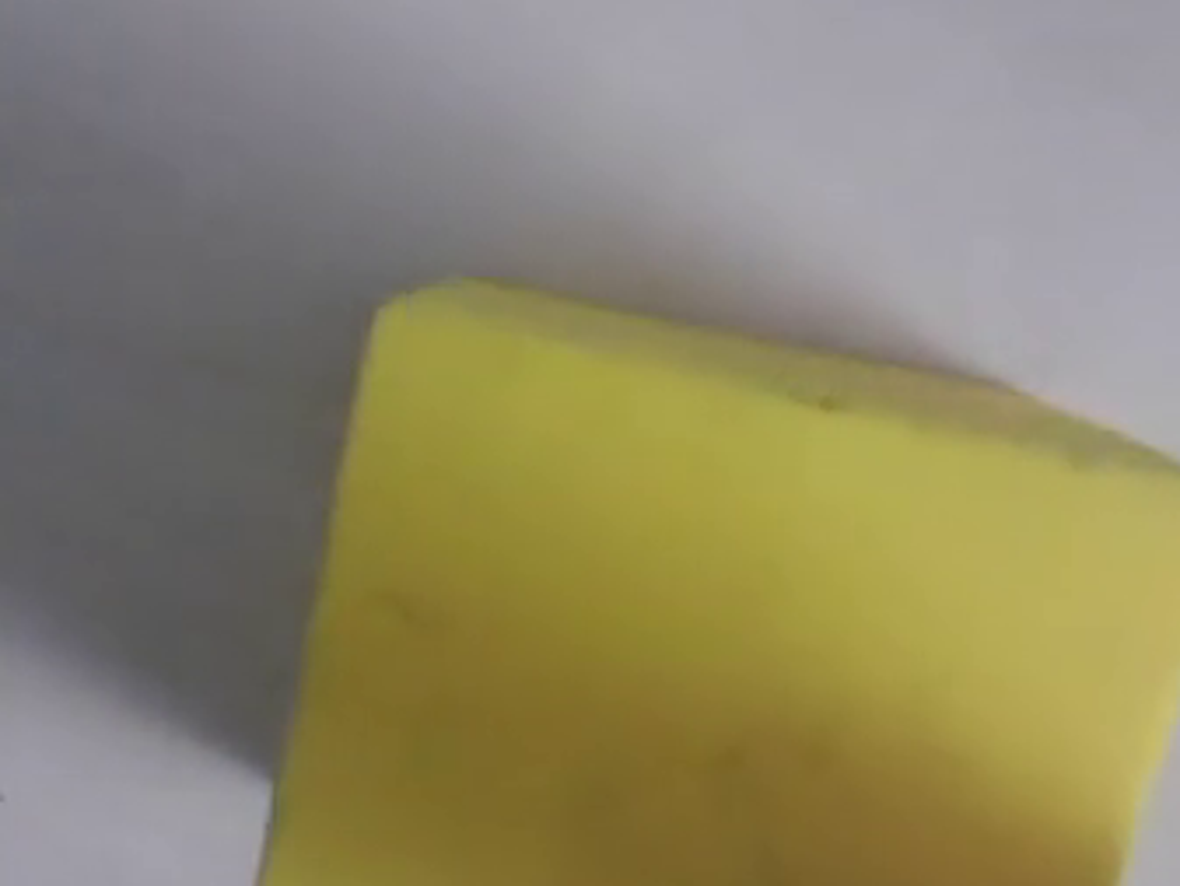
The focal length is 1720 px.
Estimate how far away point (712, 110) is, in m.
0.17
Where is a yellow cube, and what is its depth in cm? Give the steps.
Location: (737, 698)
Endpoints: (308, 663), (1122, 859)
Span in the image = √((1122 - 308)² + (859 - 663)²) = 837 px
Actual span ≈ 5.8 cm
Distance = focal length · actual span / span in the image = 1720 · 5.8 / 837 = 11.9 cm
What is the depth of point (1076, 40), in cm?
16.9
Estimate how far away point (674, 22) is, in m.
0.17
